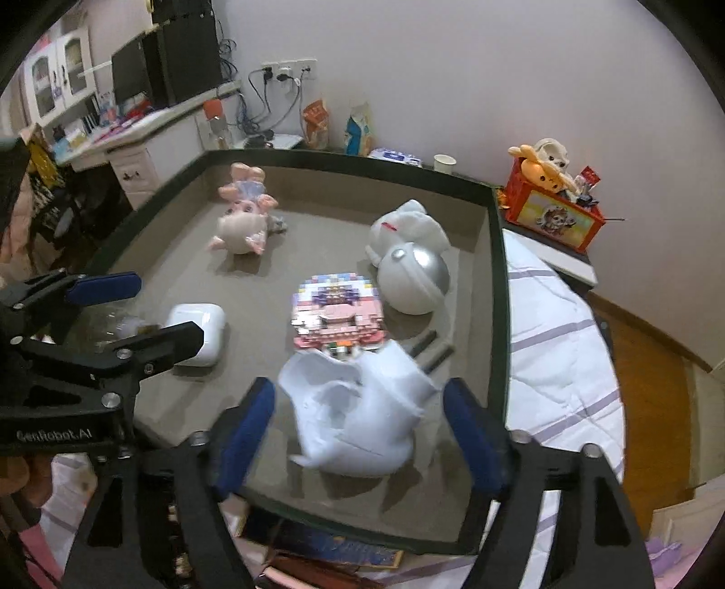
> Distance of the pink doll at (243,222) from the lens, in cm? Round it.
19 cm.
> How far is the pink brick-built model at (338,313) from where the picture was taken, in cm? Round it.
15 cm.
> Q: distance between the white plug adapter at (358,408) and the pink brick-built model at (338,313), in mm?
68 mm.
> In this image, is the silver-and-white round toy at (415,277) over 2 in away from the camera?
Yes.
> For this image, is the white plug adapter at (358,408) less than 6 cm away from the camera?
No.
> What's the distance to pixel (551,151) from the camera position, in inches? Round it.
22 in.
